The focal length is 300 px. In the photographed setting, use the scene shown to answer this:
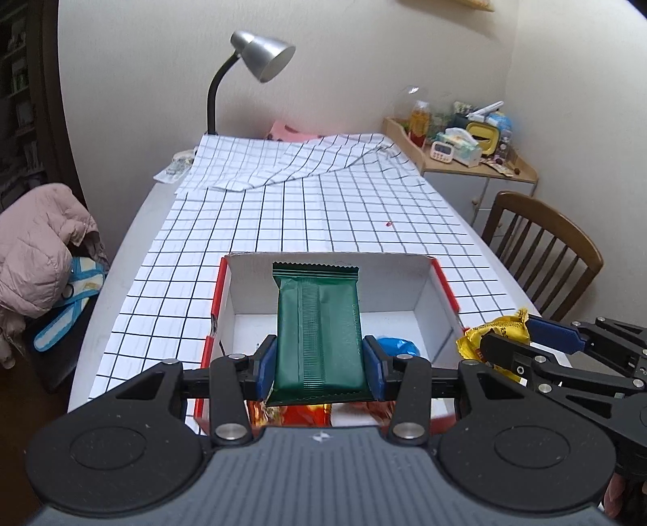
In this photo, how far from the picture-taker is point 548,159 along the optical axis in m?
0.900

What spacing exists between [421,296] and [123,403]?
16.30 inches

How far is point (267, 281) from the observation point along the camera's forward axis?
0.389 meters

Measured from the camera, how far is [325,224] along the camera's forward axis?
0.618 metres

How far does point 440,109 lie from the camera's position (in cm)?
102.1

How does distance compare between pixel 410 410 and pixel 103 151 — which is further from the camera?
pixel 103 151

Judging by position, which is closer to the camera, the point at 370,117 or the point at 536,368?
the point at 536,368

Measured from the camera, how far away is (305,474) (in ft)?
0.158

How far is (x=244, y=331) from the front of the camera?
40.2 cm

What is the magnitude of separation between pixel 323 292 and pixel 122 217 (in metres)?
1.260

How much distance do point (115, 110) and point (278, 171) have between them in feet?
2.297

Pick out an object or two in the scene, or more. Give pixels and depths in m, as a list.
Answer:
- open red box (442,283): 0.359 m

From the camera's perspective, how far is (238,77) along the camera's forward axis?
0.857 m

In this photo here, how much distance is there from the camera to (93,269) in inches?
32.43

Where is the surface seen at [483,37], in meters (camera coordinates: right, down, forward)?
(0.677, -0.964, 0.839)

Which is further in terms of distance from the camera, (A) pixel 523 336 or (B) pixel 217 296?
(B) pixel 217 296

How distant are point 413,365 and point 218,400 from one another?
6.4cm

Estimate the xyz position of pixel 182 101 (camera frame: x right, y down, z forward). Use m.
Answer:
(-0.476, -0.581, 0.852)
